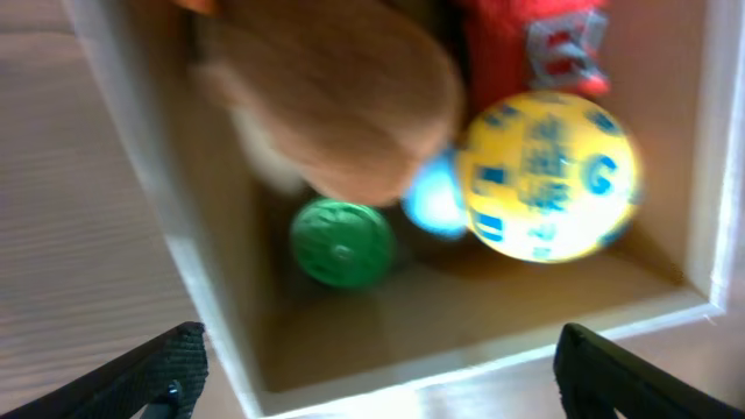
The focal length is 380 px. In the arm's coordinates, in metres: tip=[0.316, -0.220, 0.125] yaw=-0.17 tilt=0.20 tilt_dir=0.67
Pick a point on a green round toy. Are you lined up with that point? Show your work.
Green round toy: at (340, 233)
Spot straight below the gripper: (345, 214)
Error right in the image ≈ -0.003 m
Error up in the image ≈ -0.011 m
Image right, in the arm's axes = (cos(yaw), sin(yaw)) = (cos(-0.17), sin(-0.17)) = (0.986, -0.169)
Image up, in the arm's axes = (-sin(yaw), cos(yaw)) = (0.169, 0.986)
Move = error right × image right + error up × image up = -0.003 × (0.986, -0.169) + (-0.011) × (0.169, 0.986) = (-0.005, -0.010) m
New position = tip + move = (0.316, -0.220) + (-0.005, -0.010) = (0.311, -0.230) m
Distance to move = √((-0.005)² + (-0.010)²) = 0.011 m
Lined up (within 0.02 m)? 0.011 < 0.02, so yes
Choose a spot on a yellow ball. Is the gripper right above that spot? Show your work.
Yellow ball: at (550, 167)
Spot straight below the gripper: (345, 214)
Error right in the image ≈ 0.064 m
Error up in the image ≈ 0.037 m
Image right, in the arm's axes = (cos(yaw), sin(yaw)) = (cos(-0.17), sin(-0.17)) = (0.986, -0.169)
Image up, in the arm's axes = (-sin(yaw), cos(yaw)) = (0.169, 0.986)
Move = error right × image right + error up × image up = 0.064 × (0.986, -0.169) + 0.037 × (0.169, 0.986) = (0.069, 0.026) m
New position = tip + move = (0.316, -0.220) + (0.069, 0.026) = (0.385, -0.194) m
Distance to move = √(0.069² + 0.026²) = 0.074 m
Lined up (within 0.02 m)? 0.074 ≥ 0.02, so no
